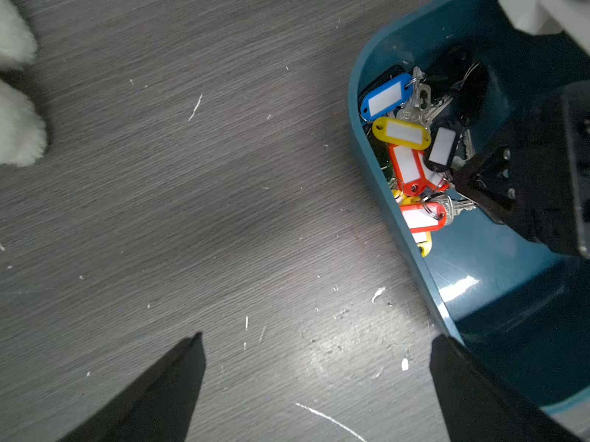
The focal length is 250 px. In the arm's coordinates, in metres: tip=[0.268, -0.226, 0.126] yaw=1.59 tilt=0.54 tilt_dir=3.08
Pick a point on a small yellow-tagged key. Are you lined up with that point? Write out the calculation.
Small yellow-tagged key: pixel (393, 131)
Spot straight below the gripper: (304, 287)
Error right in the picture: about 0.071 m
Error up in the picture: about 0.119 m
Picture right, in the arm's axes = (cos(yaw), sin(yaw)) = (cos(1.59), sin(1.59)) = (-0.019, 1.000)
Picture up, in the arm's axes = (-sin(yaw), cos(yaw)) = (-1.000, -0.019)
Move = error right * picture right + error up * picture up = 0.071 * (-0.019, 1.000) + 0.119 * (-1.000, -0.019) = (-0.120, 0.069) m
Target = tip + move = (0.268, -0.226) + (-0.120, 0.069) = (0.148, -0.157) m
Length of the move = sqrt((-0.120)^2 + 0.069^2) = 0.138 m
Lined up (within 0.02 m)? 0.138 >= 0.02, so no
